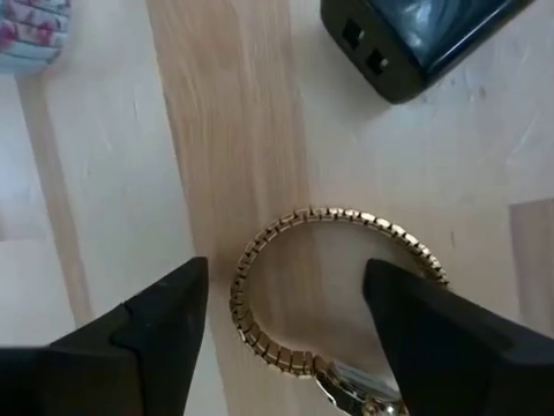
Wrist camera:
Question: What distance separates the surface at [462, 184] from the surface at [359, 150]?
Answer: roughly 2.9 centimetres

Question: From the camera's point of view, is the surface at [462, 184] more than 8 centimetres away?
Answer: yes

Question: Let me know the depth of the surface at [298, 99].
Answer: roughly 10.3 centimetres

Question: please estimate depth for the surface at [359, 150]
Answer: roughly 10.4 centimetres

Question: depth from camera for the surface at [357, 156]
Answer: roughly 10.4 centimetres

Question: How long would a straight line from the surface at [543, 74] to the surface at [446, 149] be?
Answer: roughly 2.9 centimetres

